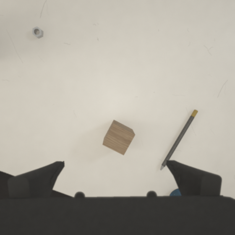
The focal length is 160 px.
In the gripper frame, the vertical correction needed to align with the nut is 6.4 in up.
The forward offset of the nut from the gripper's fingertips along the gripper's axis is 7.6 in.
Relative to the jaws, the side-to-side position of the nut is 5.8 in to the left.
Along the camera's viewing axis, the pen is 12.7 in out.
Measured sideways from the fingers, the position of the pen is 5.2 in to the right.
